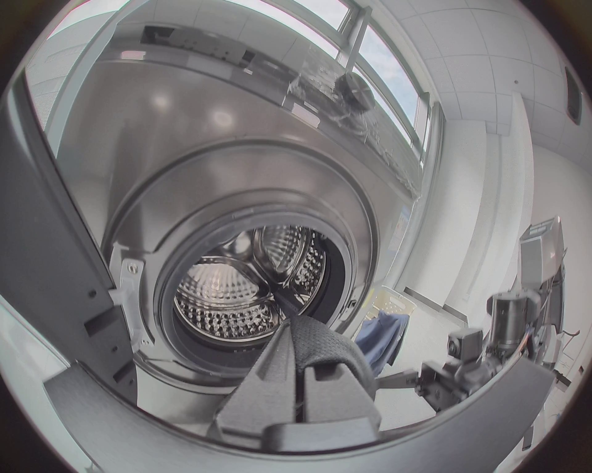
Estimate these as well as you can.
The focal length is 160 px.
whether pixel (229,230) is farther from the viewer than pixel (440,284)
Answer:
No
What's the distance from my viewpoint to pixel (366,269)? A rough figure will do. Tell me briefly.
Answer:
Pixel (366,269) sits about 329 mm away.
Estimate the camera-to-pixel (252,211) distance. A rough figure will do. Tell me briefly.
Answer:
It's roughly 166 mm from the lens.
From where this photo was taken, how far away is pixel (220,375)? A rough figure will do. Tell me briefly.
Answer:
That's 218 mm.
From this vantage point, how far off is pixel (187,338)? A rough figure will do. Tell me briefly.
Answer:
It's about 200 mm away.
